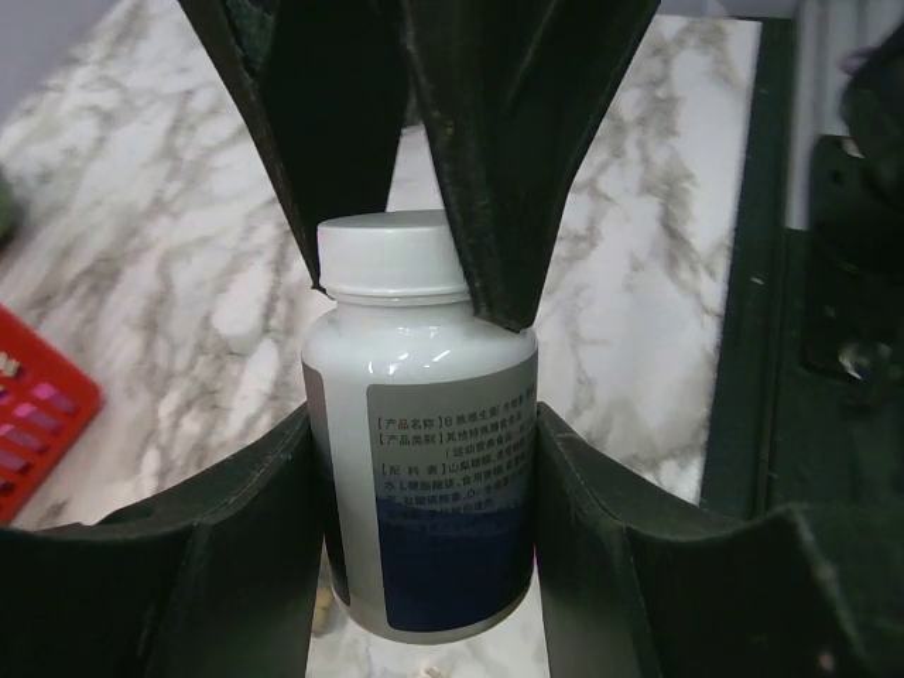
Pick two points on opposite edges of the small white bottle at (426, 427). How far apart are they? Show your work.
True span ≈ 4.5 cm
Edges: (312, 427), (534, 427)
Span in pixels = 534 - 312 = 222 px
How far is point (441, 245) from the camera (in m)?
0.096
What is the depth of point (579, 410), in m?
0.341
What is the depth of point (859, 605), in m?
0.031
